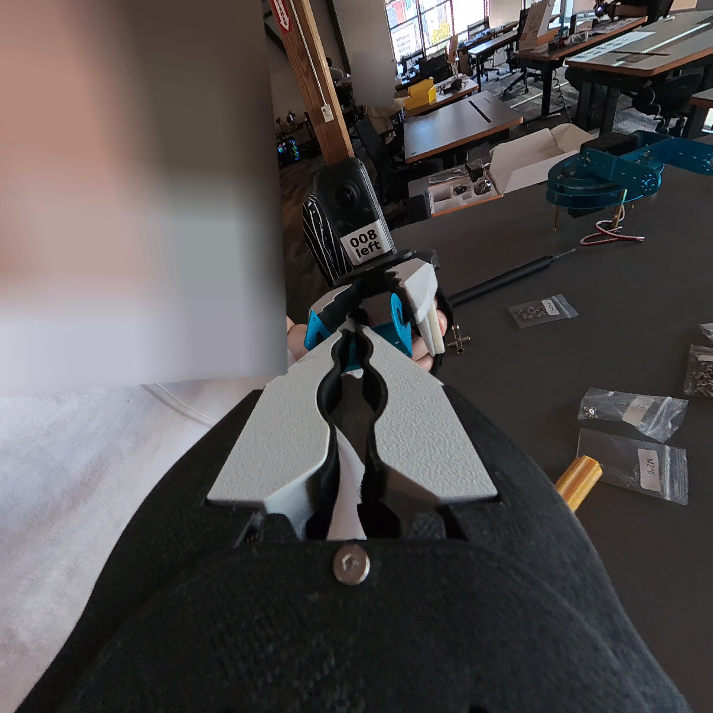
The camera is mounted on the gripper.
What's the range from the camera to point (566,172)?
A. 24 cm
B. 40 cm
B
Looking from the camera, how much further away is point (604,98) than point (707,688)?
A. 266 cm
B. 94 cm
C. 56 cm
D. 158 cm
A
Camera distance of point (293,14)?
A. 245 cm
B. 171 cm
A
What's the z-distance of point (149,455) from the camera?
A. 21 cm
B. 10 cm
A
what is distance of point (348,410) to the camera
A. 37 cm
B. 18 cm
A
